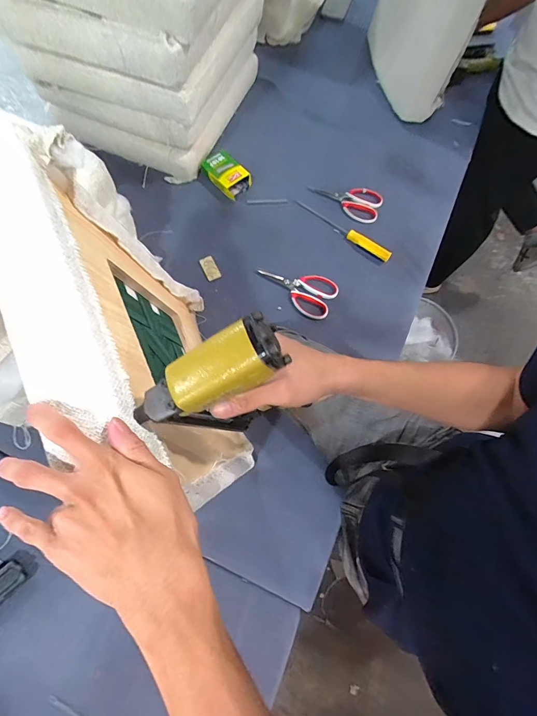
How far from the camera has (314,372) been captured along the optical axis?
323 millimetres

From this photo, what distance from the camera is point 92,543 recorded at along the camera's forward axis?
0.762 ft

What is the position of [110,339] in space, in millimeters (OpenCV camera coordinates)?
(-147, -17, 331)

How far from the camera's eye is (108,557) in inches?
8.91

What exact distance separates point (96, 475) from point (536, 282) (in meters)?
2.143

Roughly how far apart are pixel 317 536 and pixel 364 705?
1026 mm

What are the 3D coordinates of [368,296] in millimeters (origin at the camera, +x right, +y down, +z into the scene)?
(231, -143, 820)

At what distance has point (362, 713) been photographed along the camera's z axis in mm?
1194

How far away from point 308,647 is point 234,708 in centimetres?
133.5

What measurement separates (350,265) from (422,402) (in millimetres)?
538

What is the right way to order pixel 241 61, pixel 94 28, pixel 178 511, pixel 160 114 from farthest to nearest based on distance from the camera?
1. pixel 241 61
2. pixel 160 114
3. pixel 94 28
4. pixel 178 511

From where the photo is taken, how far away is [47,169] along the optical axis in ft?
1.186

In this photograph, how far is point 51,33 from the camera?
2.267ft

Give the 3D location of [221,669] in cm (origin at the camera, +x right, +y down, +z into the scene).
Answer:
(-2.7, 18.1, 20.6)

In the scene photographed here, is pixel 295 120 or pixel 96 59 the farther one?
pixel 295 120

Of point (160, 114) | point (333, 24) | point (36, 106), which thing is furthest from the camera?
point (333, 24)

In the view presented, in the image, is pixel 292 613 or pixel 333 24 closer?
pixel 292 613

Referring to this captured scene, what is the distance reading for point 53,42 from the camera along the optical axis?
27.77 inches

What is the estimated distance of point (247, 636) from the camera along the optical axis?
0.600 metres

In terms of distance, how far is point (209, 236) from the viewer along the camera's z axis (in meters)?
0.877

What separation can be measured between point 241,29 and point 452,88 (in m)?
0.638

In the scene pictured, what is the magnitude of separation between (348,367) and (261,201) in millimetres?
708

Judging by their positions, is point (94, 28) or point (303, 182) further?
point (303, 182)
